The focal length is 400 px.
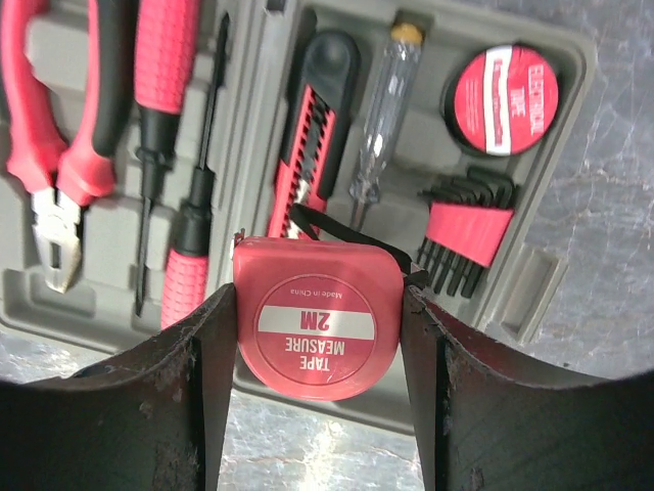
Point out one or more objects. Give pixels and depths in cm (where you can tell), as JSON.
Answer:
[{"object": "clear tester screwdriver", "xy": [383, 113]}, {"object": "red tape measure", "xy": [317, 327], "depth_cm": 13.7}, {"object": "case", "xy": [536, 281], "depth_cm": 17.5}, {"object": "cutter", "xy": [312, 133], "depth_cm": 17.1}]

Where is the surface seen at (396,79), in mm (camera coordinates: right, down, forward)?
(29, -69, 164)

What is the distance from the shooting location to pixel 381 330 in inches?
5.37

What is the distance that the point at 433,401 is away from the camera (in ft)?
0.319

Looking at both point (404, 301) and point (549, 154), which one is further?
point (549, 154)

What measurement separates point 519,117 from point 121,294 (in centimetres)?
21.1

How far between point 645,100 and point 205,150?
0.196m

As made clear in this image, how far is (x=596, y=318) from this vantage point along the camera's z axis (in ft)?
0.686

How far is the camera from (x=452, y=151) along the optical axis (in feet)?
0.569

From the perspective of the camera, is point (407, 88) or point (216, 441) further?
point (407, 88)

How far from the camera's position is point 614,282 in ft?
0.663

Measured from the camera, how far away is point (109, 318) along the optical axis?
0.224 meters

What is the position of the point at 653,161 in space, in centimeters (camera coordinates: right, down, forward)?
(15.1, -3.9, 18.2)

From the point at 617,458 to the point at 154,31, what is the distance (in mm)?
188

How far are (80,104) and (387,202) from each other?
151 mm

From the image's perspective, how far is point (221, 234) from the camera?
186mm

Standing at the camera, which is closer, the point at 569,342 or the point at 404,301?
the point at 404,301

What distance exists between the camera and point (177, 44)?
0.161 meters
